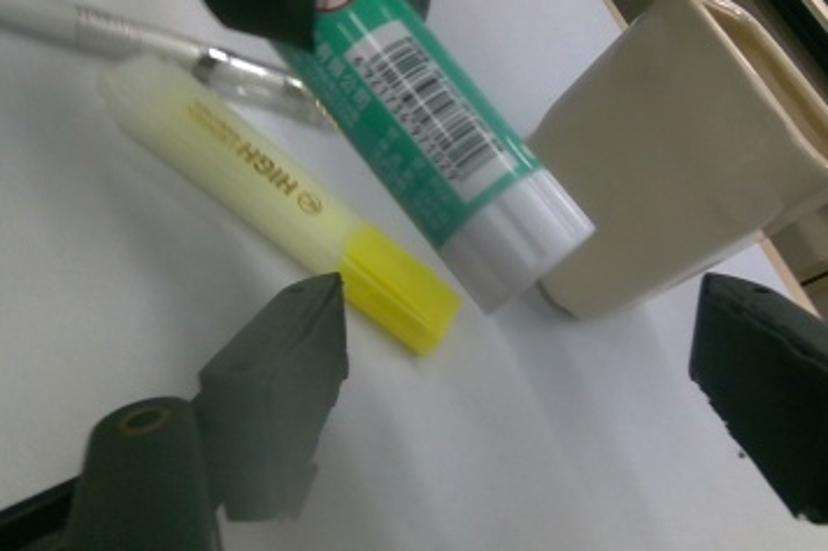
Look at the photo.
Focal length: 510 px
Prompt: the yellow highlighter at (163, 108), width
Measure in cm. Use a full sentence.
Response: The breadth of the yellow highlighter at (163, 108) is about 2.3 cm.

